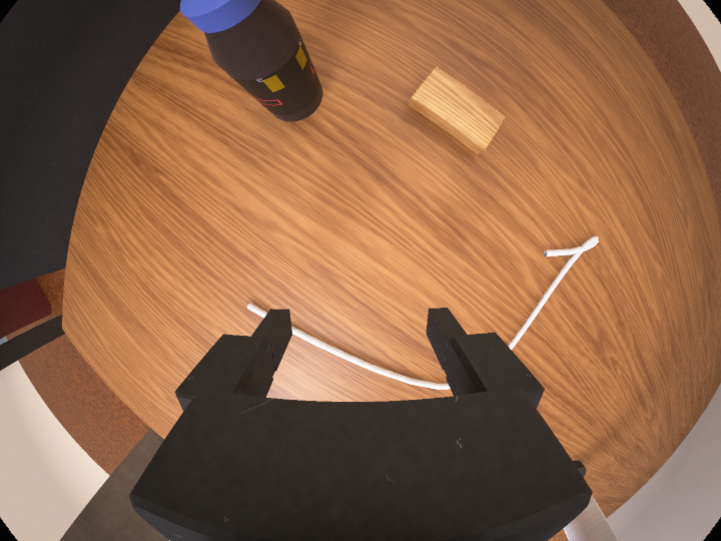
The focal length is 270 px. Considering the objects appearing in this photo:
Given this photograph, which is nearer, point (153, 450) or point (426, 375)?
point (426, 375)

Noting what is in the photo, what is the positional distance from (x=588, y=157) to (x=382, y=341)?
0.25 meters

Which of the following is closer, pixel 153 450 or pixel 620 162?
pixel 620 162

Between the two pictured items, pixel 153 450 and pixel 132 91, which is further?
pixel 153 450

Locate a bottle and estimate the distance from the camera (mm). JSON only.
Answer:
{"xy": [260, 52], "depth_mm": 84}

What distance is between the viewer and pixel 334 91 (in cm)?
16.8

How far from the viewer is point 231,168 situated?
182 millimetres

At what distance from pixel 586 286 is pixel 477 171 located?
15.4cm

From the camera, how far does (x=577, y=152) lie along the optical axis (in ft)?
0.55

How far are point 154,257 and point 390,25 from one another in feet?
0.93

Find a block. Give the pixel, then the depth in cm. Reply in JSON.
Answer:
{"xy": [457, 110], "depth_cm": 15.3}

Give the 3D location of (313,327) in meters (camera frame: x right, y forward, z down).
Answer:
(-0.036, 0.208, 0.044)

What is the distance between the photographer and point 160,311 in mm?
212

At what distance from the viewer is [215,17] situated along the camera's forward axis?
5.5cm

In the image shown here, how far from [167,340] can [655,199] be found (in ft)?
1.80

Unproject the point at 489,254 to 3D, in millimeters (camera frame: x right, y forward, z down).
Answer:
(98, 191, -12)

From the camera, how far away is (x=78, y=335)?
0.23 m

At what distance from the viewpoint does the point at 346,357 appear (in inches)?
8.15

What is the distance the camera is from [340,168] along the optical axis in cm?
18.1
